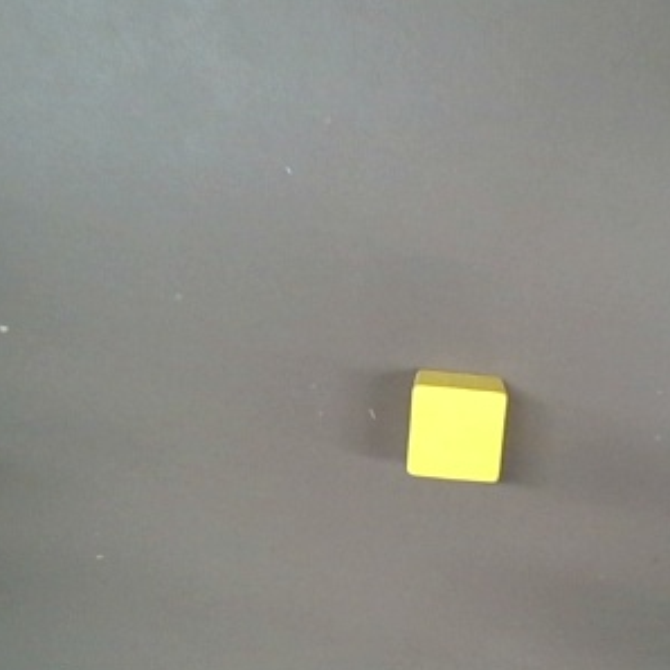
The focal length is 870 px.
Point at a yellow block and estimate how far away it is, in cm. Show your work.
Location: (459, 410)
Endpoints: (452, 479), (462, 374)
Apparent span = sqrt((462 - 452)^2 + (479 - 374)^2) = 105 px
Physical span ≈ 5.6 cm
Depth = focal length * physical span / apparent span = 870 * 5.6 / 105 = 46.4 cm
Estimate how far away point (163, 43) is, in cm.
46.0
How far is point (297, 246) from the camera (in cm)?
48.5
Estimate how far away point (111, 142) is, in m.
0.47
